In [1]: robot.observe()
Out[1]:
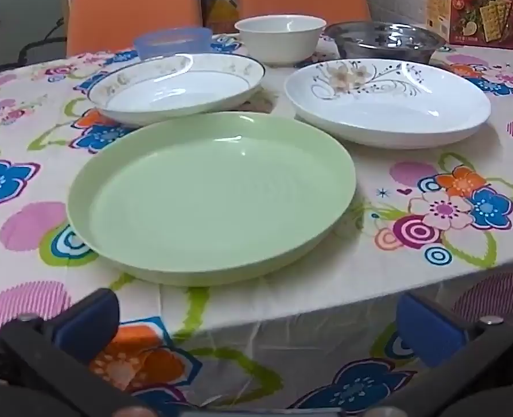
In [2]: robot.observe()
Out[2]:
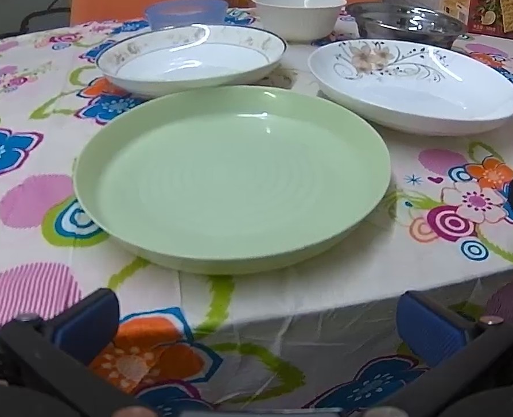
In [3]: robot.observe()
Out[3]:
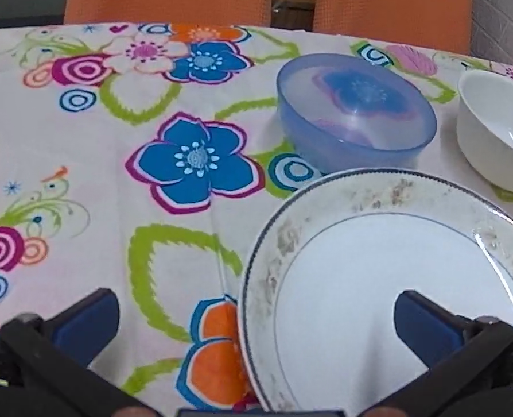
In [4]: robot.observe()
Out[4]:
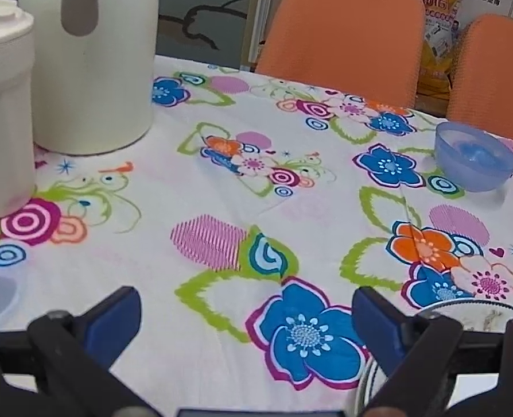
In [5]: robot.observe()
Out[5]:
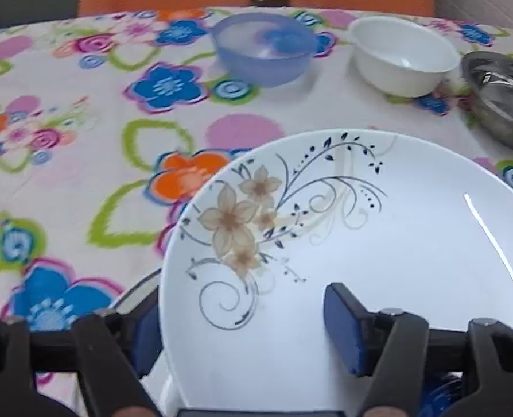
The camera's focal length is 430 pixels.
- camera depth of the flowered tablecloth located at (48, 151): 31.4 cm
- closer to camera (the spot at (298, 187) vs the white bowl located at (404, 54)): The spot at (298, 187)
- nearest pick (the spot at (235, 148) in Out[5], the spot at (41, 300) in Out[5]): The spot at (41, 300) in Out[5]
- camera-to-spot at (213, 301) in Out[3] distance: 19.2 cm
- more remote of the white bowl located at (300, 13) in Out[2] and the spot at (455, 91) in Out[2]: The white bowl located at (300, 13) in Out[2]
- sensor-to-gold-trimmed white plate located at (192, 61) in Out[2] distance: 42.3 cm
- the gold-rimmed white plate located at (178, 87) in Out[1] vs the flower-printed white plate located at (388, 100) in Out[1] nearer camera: The flower-printed white plate
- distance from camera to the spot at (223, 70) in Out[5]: 40.4 cm
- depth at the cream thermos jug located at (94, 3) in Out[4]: 24.9 cm
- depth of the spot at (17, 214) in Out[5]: 27.1 cm
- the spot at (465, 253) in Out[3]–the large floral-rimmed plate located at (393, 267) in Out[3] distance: 4.8 cm
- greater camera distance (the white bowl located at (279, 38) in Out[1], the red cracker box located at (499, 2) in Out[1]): The red cracker box
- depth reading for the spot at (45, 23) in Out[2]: 140.0 cm
